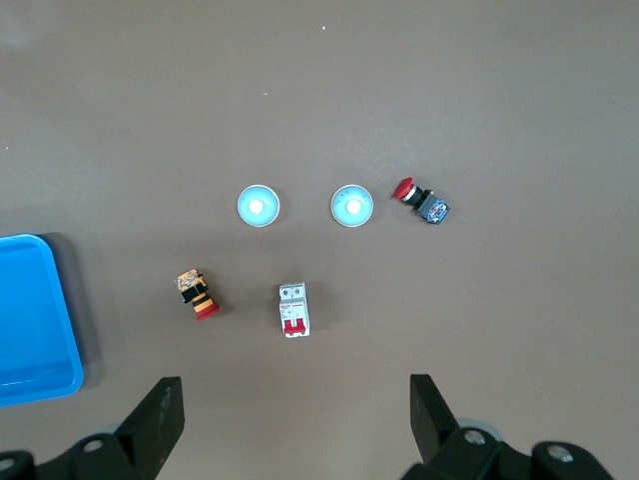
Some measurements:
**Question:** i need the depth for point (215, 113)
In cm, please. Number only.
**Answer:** 57.9

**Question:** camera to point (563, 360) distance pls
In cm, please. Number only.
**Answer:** 62.8

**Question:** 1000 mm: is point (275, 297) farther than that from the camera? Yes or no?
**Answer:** No.

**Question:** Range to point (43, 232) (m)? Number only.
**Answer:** 0.604

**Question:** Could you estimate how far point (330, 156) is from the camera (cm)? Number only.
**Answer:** 58.7

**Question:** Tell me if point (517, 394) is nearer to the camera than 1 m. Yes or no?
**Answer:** Yes.

